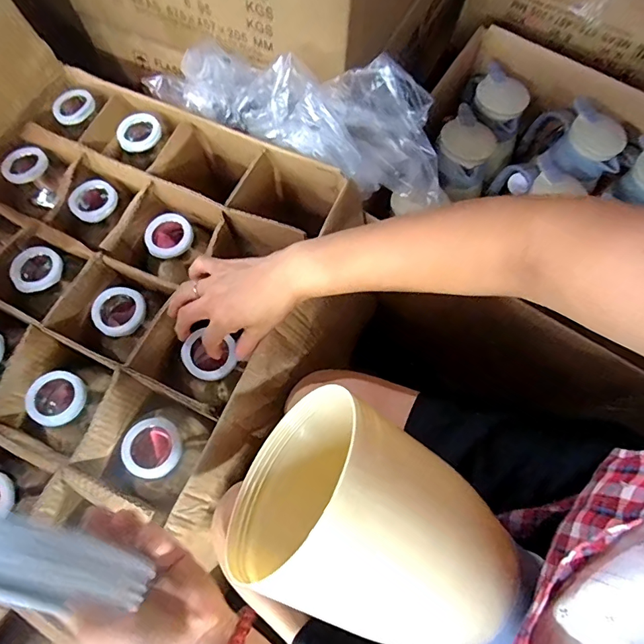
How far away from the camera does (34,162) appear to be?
62.3 cm

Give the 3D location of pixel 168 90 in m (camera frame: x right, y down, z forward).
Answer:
(-0.225, -0.339, 0.674)

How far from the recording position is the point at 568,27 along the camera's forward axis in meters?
0.856

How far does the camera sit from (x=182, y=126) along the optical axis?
2.037 feet

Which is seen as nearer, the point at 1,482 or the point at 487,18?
the point at 1,482

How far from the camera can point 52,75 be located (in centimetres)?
64.5

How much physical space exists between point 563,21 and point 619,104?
224mm

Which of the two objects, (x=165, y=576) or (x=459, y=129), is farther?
(x=459, y=129)

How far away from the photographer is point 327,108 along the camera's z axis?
0.554 m

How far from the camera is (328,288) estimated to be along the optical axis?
0.409m

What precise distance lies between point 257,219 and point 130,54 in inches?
16.68

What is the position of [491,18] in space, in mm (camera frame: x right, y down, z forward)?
(352, -631, 958)

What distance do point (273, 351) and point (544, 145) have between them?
683 mm

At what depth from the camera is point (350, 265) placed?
399mm

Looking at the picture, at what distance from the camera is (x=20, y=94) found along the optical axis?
0.621 metres

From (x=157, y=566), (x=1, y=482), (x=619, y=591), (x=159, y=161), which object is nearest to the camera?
(x=619, y=591)

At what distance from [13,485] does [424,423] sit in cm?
40.3

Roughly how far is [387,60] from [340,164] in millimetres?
124

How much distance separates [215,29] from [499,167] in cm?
57.0

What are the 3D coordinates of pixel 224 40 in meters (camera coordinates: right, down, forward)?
(-0.130, -0.375, 0.615)

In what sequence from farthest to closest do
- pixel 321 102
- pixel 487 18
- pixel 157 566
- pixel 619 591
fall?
1. pixel 487 18
2. pixel 321 102
3. pixel 157 566
4. pixel 619 591

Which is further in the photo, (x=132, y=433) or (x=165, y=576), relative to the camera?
(x=132, y=433)

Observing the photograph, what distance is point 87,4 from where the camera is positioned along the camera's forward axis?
682mm
